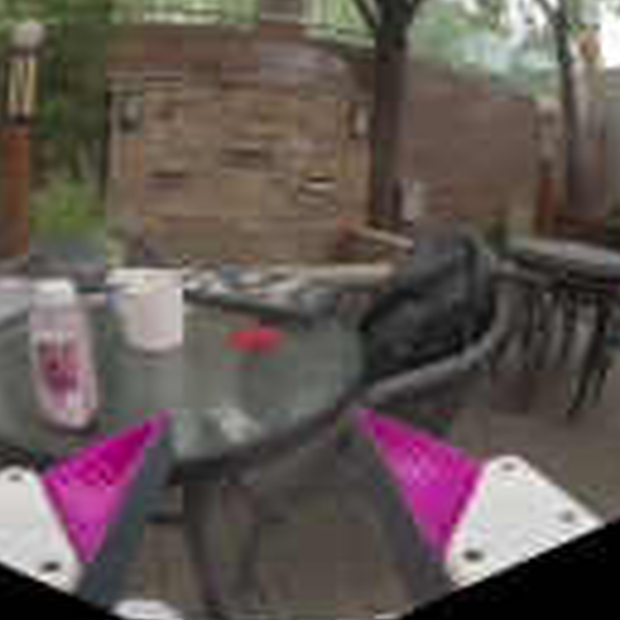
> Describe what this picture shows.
A gripper with bright pink fingers faces a round glass-topped patio table holding a bottle, a mug, a red disc and a dark sticker-covered flat object, with a black bag on a wicker chair beside it.
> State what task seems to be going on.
The gripper seems to be approaching the table, perhaps to move the mug or the red disc, but its exact task isn't clear.
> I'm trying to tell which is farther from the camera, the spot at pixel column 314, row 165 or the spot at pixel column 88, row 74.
The spot at pixel column 314, row 165.
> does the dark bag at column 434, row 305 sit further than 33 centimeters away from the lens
Yes.
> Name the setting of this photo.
It is an outdoor patio with a wooden deck, trees and a stone wall.
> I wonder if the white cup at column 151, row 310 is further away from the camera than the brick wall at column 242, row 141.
No.
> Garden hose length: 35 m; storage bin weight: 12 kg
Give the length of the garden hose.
35 m
